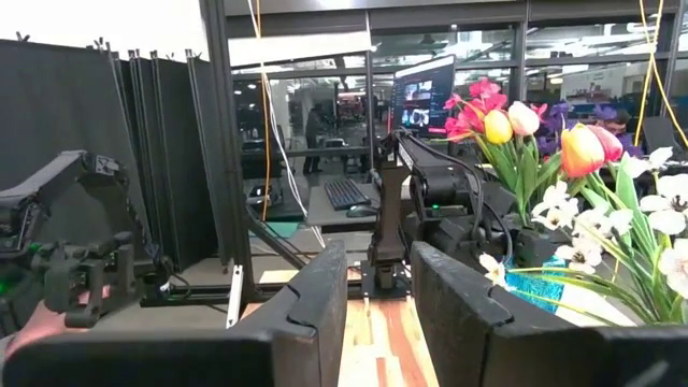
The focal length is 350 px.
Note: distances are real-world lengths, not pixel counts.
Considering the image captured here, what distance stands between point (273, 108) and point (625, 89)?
355.4 cm

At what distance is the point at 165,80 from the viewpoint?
2.482m

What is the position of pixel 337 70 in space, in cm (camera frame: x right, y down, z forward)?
(-14.1, -122.8, 345.3)

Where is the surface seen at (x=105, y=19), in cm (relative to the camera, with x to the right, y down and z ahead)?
(-156.0, -110.5, 218.3)

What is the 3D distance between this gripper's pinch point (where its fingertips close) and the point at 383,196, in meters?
0.643

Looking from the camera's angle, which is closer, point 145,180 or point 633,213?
point 633,213

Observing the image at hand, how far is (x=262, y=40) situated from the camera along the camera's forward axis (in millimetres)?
3328

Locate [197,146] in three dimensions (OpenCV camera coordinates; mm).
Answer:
(-1234, -378, 2777)

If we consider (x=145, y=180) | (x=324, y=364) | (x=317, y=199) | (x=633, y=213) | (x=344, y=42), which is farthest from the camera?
(x=344, y=42)

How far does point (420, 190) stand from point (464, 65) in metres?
3.396

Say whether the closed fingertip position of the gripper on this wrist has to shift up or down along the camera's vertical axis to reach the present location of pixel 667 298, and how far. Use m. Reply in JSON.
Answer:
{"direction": "down", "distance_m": 0.057}

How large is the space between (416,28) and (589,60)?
177.2 centimetres

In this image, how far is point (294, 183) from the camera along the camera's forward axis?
3.533 metres

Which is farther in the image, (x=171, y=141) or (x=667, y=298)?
(x=171, y=141)

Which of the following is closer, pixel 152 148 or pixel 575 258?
pixel 575 258

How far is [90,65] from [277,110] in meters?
1.675

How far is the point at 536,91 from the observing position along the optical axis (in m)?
3.483

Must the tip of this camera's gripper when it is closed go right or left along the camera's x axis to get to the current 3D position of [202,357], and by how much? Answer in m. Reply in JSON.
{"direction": "left", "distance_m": 0.026}

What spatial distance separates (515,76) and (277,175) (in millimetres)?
2586

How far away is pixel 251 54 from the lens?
330.4 cm

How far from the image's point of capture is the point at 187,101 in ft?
8.685

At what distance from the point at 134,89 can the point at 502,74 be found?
10.573ft

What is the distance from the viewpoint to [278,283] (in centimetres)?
95.8

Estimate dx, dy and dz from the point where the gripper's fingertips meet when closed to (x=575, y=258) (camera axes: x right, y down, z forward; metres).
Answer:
(0.176, 0.035, 0.178)

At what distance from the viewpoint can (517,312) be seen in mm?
63

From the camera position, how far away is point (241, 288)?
851mm

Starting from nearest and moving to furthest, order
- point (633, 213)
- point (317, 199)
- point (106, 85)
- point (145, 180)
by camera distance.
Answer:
1. point (633, 213)
2. point (317, 199)
3. point (106, 85)
4. point (145, 180)
